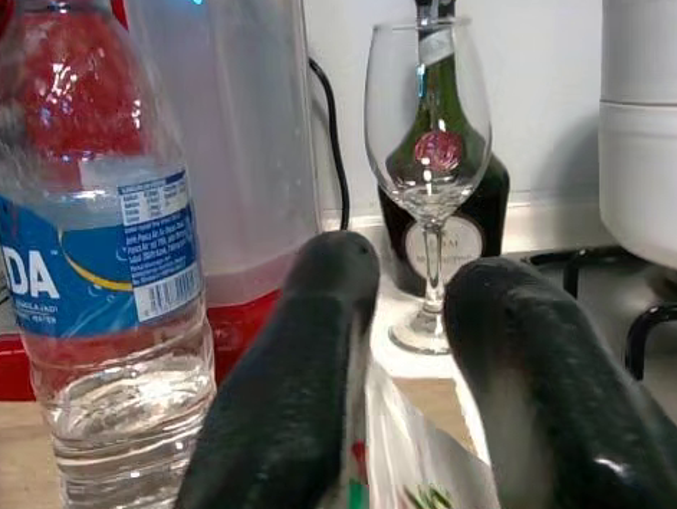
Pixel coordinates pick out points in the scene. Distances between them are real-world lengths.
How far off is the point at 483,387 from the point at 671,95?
264mm

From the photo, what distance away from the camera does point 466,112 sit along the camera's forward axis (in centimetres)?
35.5

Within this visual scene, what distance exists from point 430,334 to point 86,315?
0.240m

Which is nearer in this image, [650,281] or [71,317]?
[71,317]

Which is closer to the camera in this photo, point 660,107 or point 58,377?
point 58,377

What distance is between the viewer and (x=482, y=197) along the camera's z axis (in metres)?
0.405

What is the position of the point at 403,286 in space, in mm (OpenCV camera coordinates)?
(49, 25, 449)

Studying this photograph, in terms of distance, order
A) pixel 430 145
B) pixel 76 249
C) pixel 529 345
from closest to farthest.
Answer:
1. pixel 529 345
2. pixel 76 249
3. pixel 430 145

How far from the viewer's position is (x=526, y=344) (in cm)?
7.0

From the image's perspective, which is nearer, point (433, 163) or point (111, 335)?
point (111, 335)

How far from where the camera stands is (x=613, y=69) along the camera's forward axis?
12.46 inches

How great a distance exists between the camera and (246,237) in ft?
1.084

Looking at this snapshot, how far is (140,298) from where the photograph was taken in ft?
0.632

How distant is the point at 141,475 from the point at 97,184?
0.109 metres

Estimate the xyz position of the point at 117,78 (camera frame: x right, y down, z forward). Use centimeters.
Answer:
(-7.3, -5.8, 19.1)

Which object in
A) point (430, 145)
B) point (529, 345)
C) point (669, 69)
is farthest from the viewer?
point (430, 145)

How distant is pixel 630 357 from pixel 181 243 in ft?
0.791

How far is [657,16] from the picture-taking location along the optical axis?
0.917 ft

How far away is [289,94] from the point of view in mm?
358

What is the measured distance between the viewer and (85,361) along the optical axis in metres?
0.196

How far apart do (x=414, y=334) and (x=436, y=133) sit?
0.430ft

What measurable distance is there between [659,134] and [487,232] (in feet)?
0.487

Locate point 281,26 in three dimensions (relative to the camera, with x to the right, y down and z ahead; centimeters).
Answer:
(-3.5, -13.5, 34.2)
